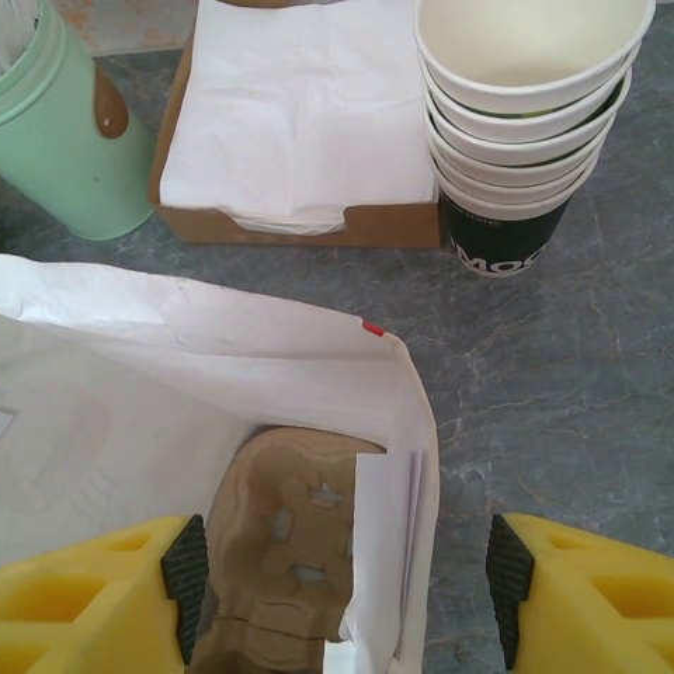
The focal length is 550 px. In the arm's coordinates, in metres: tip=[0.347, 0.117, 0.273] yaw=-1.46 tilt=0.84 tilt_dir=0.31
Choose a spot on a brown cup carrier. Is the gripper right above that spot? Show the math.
Brown cup carrier: at (280, 523)
Spot straight below the gripper: (374, 540)
Error right in the image: about -0.092 m
Error up in the image: about 0.012 m
Image right, in the arm's axes = (cos(yaw), sin(yaw)) = (cos(-1.46), sin(-1.46)) = (0.111, -0.994)
Image up, in the arm's axes = (-sin(yaw), cos(yaw)) = (0.994, 0.111)
Move = error right * image right + error up * image up = -0.092 * (0.111, -0.994) + 0.012 * (0.994, 0.111) = (0.002, 0.093) m
Goal = tip + move = (0.347, 0.117) + (0.002, 0.093) = (0.349, 0.210) m
Distance to move = sqrt(0.002^2 + 0.093^2) = 0.093 m
Lined up (within 0.02 m)? 0.093 >= 0.02, so no
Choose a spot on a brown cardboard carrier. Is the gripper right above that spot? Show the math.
Brown cardboard carrier: at (399, 225)
Spot straight below the gripper: (374, 540)
Error right in the image: about -0.011 m, after correcting for the viewing angle (in raw pixels, the point is right of the landing spot)
Error up in the image: about 0.200 m
Image right, in the arm's axes = (cos(yaw), sin(yaw)) = (cos(-1.46), sin(-1.46)) = (0.111, -0.994)
Image up, in the arm's axes = (-sin(yaw), cos(yaw)) = (0.994, 0.111)
Move = error right * image right + error up * image up = -0.011 * (0.111, -0.994) + 0.200 * (0.994, 0.111) = (0.198, 0.033) m
Goal = tip + move = (0.347, 0.117) + (0.198, 0.033) = (0.545, 0.150) m
Distance to move = sqrt(0.198^2 + 0.033^2) = 0.201 m
Lined up (within 0.02 m)? 0.201 >= 0.02, so no
